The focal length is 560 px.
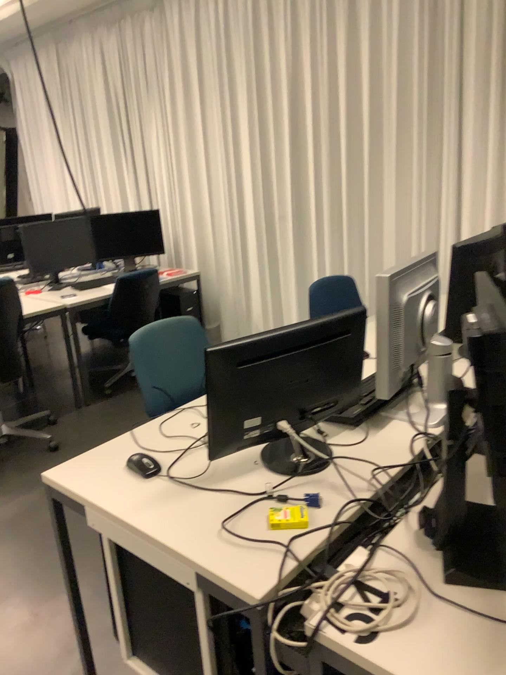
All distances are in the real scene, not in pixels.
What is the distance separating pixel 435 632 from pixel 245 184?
3.67 metres

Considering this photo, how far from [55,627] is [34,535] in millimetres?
639

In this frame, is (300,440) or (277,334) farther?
(300,440)

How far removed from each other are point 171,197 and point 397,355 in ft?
11.6

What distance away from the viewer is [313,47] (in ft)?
11.7

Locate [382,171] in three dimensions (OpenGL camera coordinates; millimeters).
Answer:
(803, 977, -3449)

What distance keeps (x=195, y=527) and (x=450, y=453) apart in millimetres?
577

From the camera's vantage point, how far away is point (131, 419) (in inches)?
138

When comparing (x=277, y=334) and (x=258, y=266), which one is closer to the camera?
(x=277, y=334)

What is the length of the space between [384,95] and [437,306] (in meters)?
2.07

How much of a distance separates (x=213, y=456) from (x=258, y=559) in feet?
1.05

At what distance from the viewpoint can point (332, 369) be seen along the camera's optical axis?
4.92 ft

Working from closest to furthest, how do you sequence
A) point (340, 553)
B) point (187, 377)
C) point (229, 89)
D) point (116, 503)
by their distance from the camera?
point (340, 553), point (116, 503), point (187, 377), point (229, 89)

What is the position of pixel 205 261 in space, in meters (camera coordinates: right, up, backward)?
(-0.39, 0.58, -4.72)

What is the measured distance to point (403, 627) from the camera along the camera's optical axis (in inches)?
37.5

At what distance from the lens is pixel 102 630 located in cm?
185

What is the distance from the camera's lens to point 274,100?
386 centimetres

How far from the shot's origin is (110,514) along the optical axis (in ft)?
4.37

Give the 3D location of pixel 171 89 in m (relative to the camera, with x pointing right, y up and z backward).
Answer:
(-0.65, 1.94, -4.52)

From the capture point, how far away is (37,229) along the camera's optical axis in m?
4.09

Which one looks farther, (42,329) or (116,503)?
(42,329)

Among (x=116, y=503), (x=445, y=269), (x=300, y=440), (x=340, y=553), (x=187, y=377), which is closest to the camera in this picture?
(x=340, y=553)

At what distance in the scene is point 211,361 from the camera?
1300 mm
